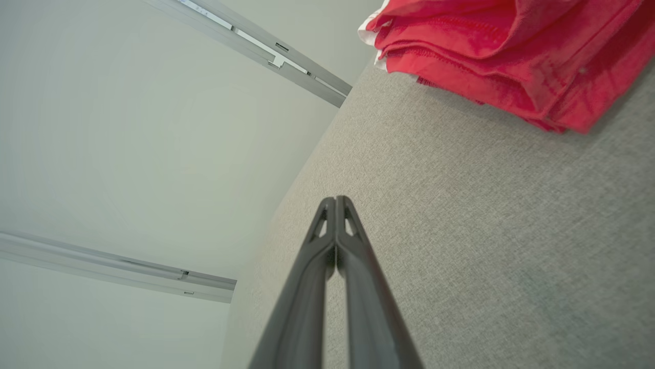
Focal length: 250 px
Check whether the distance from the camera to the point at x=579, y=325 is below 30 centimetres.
yes
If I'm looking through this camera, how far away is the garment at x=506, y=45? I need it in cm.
10.9 centimetres
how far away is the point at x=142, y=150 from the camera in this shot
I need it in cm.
73.5 centimetres
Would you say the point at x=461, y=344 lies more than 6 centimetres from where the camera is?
yes
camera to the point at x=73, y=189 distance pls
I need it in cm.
75.5 centimetres
